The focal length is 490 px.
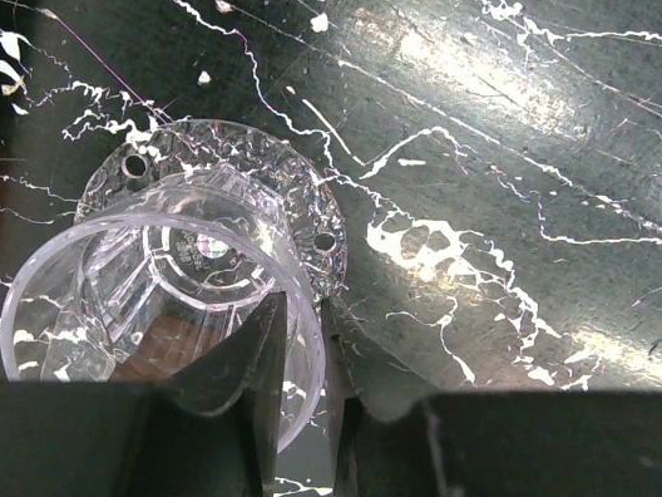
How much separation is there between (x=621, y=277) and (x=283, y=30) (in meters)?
0.184

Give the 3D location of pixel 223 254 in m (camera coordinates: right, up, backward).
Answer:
(-0.046, -0.002, -0.209)

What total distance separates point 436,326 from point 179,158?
139 millimetres

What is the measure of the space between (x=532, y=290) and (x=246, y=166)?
0.141 metres

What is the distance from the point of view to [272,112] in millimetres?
192

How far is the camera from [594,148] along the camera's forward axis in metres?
0.204

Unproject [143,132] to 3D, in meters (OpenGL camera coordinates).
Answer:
(-0.076, 0.047, -0.192)

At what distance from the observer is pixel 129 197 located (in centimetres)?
20.0

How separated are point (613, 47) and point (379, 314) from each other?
5.66 inches

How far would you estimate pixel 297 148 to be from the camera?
198mm

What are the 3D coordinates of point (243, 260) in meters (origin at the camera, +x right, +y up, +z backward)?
(-0.037, -0.005, -0.208)

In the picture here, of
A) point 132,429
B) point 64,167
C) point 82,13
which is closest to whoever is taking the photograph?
point 132,429

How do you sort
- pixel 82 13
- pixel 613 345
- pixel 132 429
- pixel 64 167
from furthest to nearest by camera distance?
1. pixel 613 345
2. pixel 64 167
3. pixel 82 13
4. pixel 132 429

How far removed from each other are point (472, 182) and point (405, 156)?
3.1cm

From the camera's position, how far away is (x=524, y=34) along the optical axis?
7.31 inches

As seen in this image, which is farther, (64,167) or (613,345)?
(613,345)

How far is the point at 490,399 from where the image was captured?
34 mm

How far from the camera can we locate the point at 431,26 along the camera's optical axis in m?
0.183

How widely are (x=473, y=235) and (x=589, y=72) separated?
7.8 cm

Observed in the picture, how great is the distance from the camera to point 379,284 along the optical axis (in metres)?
0.224

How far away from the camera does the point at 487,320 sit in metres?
0.234

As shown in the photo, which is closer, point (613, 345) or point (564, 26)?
point (564, 26)

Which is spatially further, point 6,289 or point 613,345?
point 613,345
